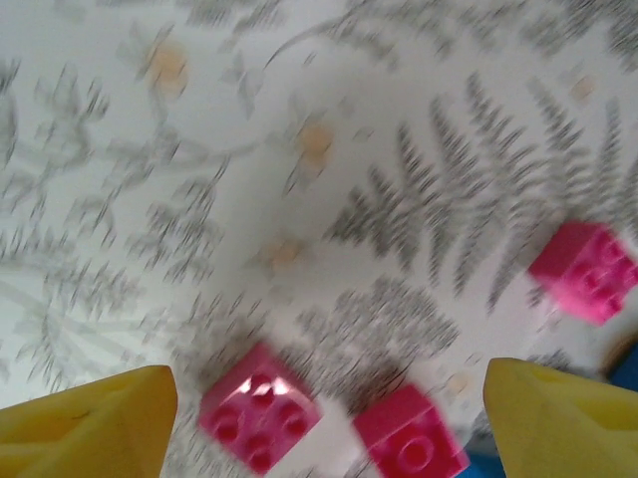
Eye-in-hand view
[request] In the picture, would the magenta brick at 411,443 be moved right or left to get to the pale pink brick at 259,408?
[reply] left
[request] Hey, if I want the gripper to line up with the magenta brick at 411,443, should it head down or up in the picture?
[reply] down
